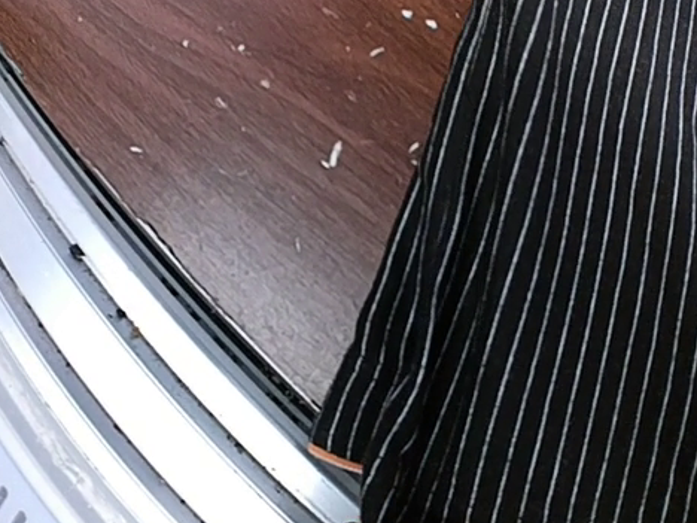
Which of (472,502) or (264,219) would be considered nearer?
(472,502)

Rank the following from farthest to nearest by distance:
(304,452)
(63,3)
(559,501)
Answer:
(63,3)
(304,452)
(559,501)

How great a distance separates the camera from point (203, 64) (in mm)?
148

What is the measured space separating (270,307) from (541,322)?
0.070 meters

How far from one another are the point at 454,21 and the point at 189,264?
0.342 feet

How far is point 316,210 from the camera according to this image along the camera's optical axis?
0.136 m

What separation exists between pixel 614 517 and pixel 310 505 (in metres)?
0.080

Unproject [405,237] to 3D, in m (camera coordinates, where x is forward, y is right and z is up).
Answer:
(0.124, 0.014, 0.006)

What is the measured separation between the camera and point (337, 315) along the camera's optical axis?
0.433ft

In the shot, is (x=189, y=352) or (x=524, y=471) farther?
(x=189, y=352)

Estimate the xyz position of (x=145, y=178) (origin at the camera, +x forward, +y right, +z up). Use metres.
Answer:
(0.147, -0.063, 0.026)

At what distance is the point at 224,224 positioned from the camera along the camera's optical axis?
0.141 metres

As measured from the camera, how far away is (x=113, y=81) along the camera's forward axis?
154 millimetres

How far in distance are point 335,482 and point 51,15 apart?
0.201m

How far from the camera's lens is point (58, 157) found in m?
0.156

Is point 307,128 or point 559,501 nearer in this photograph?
point 559,501

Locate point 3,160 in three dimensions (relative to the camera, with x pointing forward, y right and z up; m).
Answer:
(0.161, -0.133, 0.039)

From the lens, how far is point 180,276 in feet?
0.466

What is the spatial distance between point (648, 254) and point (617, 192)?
17 mm

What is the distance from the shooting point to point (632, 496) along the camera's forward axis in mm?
99

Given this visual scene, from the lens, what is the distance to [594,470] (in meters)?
0.102

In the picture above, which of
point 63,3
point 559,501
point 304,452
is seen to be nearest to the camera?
point 559,501
